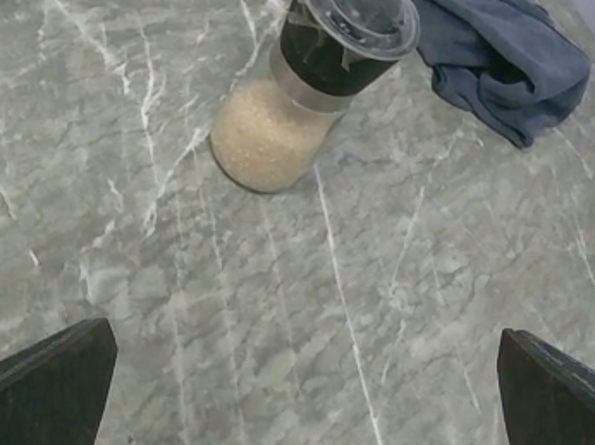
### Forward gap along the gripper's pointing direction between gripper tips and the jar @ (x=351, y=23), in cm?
18.9 cm more.

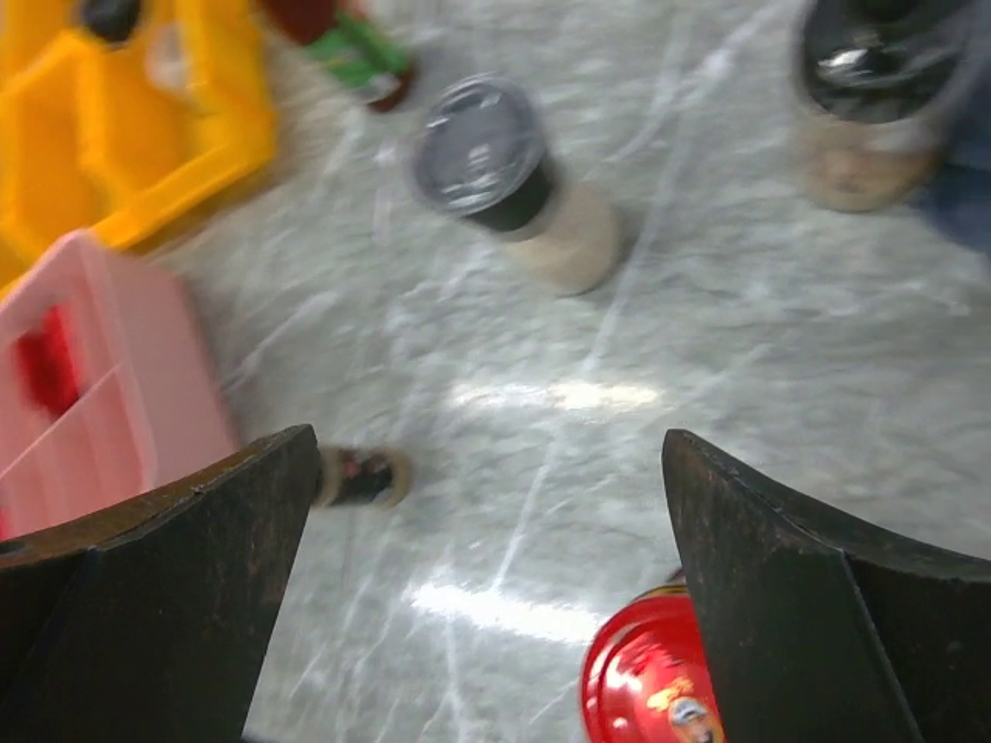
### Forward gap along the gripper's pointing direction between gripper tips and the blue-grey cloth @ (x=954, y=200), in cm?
16.0 cm more.

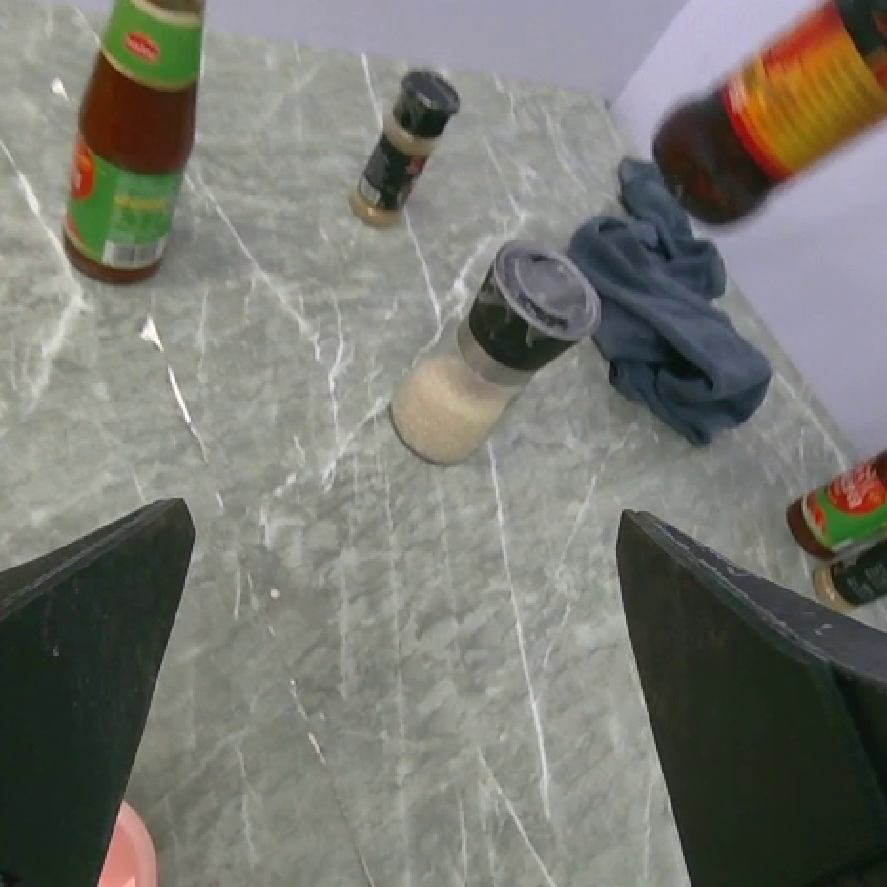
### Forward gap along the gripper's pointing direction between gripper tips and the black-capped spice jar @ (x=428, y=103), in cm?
37.8 cm more.

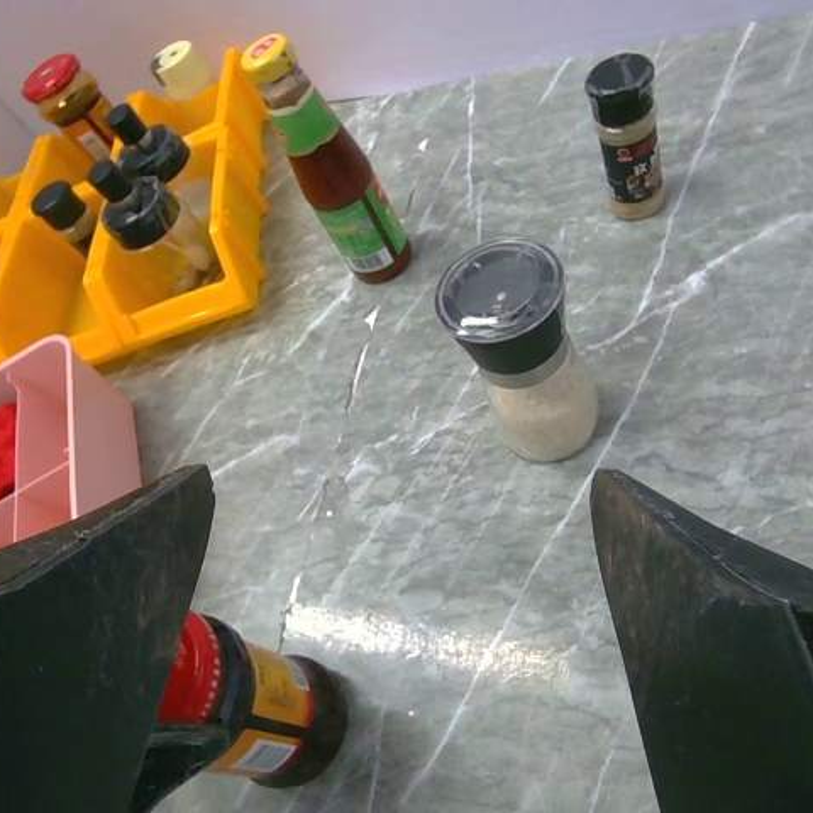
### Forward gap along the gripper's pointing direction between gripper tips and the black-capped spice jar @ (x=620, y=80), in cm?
32.3 cm more.

